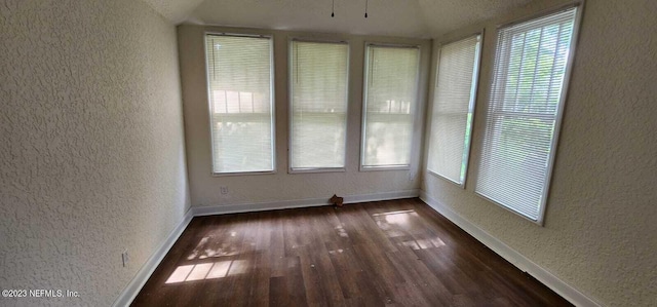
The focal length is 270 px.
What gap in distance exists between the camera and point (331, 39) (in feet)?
10.4

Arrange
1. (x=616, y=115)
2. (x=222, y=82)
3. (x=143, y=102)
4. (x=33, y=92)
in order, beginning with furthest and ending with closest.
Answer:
(x=222, y=82) > (x=143, y=102) > (x=616, y=115) > (x=33, y=92)

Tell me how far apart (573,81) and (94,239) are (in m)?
3.23

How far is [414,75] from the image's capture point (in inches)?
138

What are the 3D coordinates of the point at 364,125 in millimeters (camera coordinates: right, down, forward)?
(477, -363, 3506)

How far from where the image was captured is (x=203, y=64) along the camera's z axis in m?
2.91

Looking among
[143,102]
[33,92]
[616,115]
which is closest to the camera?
[33,92]

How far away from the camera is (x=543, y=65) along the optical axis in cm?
205

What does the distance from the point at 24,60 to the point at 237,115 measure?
6.58 feet

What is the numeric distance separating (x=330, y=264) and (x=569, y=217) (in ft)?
6.08

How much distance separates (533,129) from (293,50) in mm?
2485

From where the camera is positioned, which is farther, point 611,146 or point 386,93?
point 386,93

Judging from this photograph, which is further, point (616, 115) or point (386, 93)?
point (386, 93)

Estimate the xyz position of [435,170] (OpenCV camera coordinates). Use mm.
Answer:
(1409, 229, 3514)

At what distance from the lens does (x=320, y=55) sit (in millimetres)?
3205

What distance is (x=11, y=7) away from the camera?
3.45 ft

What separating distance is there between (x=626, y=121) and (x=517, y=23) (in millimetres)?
1136

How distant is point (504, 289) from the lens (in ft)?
6.76

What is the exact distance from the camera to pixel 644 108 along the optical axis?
1.53 m

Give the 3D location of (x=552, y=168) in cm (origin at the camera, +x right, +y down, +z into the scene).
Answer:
(170, 12, 203)

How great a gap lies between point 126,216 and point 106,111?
72 cm

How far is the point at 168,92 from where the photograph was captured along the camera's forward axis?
101 inches

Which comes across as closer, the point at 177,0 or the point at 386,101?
the point at 177,0
